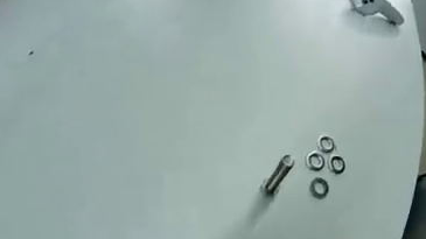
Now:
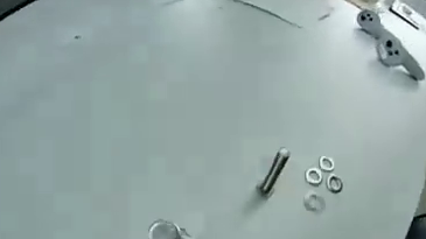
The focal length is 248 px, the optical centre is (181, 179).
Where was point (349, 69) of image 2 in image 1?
[327, 27]
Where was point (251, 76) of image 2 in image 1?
[227, 57]
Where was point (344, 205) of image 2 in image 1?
[349, 187]
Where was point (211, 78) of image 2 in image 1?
[186, 68]
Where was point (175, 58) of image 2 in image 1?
[141, 53]
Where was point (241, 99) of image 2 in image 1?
[222, 87]
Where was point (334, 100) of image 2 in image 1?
[319, 67]
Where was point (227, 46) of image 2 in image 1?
[193, 26]
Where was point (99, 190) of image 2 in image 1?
[100, 223]
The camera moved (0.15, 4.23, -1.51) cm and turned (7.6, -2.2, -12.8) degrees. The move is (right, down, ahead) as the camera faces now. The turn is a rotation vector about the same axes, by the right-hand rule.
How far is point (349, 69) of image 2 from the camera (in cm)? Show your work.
Match in image 1: (327, 27)
Lens distortion: too large to triangulate
Estimated depth ≈ 31.2 cm
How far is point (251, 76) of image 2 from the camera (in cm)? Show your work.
Match in image 1: (227, 57)
Lens distortion: too large to triangulate
Estimated depth ≈ 29.8 cm
